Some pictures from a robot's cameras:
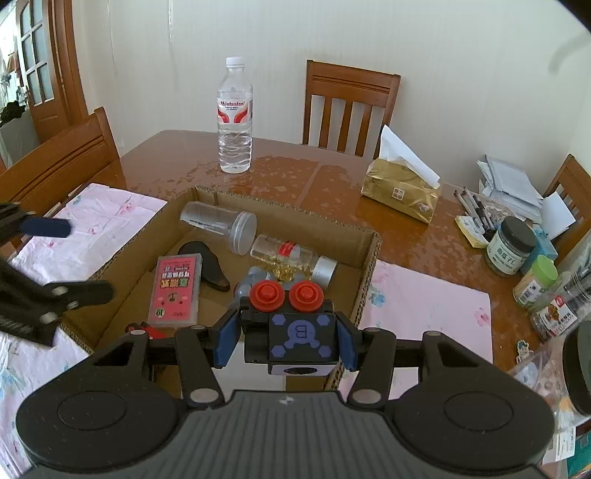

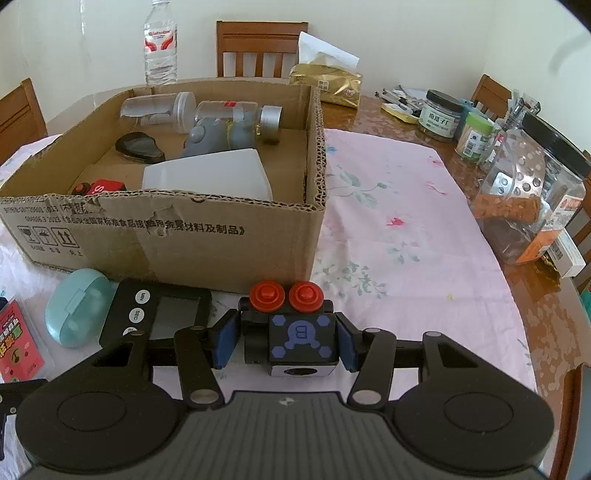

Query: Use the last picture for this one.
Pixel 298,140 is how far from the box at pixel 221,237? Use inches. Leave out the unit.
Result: 8
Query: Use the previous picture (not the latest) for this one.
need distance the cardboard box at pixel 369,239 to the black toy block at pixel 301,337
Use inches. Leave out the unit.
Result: 8
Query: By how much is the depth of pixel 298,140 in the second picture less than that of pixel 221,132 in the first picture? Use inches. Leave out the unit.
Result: 6
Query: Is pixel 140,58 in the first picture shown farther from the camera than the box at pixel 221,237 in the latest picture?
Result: yep
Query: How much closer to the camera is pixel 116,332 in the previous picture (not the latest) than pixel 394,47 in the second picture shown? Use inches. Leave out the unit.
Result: 26
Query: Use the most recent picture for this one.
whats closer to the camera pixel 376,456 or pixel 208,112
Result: pixel 376,456
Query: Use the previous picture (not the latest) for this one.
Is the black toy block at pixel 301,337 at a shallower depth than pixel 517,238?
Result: yep
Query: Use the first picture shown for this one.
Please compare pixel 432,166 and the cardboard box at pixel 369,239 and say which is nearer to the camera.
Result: cardboard box at pixel 369,239
